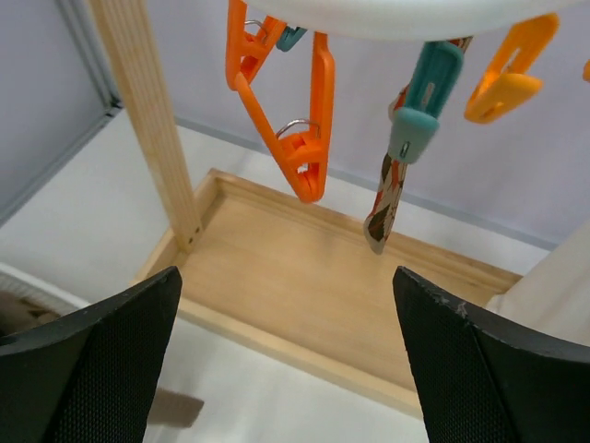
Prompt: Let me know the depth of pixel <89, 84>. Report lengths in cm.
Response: 74 centimeters

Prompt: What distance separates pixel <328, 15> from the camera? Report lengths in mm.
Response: 109 millimeters

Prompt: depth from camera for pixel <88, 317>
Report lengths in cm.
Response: 9 centimeters

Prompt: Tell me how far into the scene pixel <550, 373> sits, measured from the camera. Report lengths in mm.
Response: 60 millimeters

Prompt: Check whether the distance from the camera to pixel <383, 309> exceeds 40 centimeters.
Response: yes

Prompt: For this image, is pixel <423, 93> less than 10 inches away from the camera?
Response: yes

